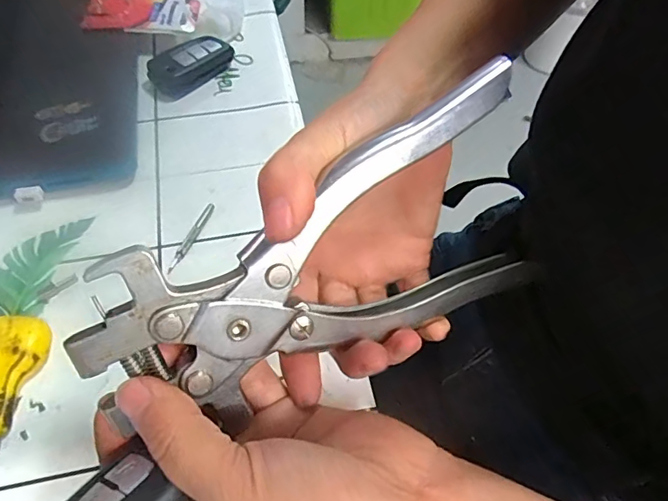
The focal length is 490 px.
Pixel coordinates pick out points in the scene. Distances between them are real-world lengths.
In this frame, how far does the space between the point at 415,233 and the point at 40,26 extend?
0.329 metres

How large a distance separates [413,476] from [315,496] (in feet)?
0.108

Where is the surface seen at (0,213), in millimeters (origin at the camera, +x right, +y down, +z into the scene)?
(-207, -23, 306)

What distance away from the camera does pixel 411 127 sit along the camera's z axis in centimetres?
19.0

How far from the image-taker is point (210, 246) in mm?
301

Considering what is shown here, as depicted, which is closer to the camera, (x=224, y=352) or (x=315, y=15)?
(x=224, y=352)

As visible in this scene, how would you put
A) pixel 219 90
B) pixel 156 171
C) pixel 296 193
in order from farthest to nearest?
pixel 219 90 → pixel 156 171 → pixel 296 193

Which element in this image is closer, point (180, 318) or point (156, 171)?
point (180, 318)

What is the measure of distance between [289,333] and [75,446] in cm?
13.2

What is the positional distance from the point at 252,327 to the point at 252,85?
0.846 ft

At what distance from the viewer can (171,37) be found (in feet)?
1.269

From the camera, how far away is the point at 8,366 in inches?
9.44

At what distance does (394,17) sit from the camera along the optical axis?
1.476m

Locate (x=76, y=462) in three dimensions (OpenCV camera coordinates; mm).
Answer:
(-121, 99, 231)

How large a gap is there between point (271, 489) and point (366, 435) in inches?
1.60

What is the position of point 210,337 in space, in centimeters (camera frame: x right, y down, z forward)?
(-4.3, 3.1, 17.4)

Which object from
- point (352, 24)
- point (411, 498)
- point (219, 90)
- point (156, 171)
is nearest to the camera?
point (411, 498)

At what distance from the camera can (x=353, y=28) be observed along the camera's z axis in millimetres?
1442

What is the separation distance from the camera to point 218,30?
0.400 metres

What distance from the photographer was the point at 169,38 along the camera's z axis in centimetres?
38.7

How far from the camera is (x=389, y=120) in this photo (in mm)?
202

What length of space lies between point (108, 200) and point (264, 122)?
0.399ft

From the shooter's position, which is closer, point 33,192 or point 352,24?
point 33,192
